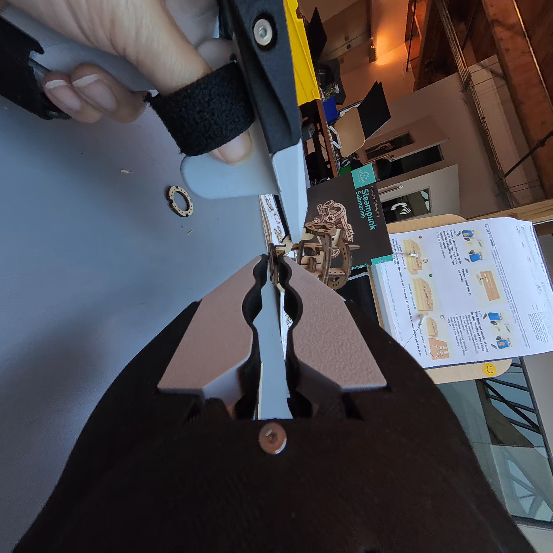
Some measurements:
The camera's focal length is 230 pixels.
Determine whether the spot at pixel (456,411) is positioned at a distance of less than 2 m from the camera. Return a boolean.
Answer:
False
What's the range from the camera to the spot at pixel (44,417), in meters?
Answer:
0.098
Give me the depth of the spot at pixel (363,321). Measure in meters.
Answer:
0.085
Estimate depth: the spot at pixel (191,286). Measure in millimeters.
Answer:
189
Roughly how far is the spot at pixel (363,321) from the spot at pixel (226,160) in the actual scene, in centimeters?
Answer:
9.1
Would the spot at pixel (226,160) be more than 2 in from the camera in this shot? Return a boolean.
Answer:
True
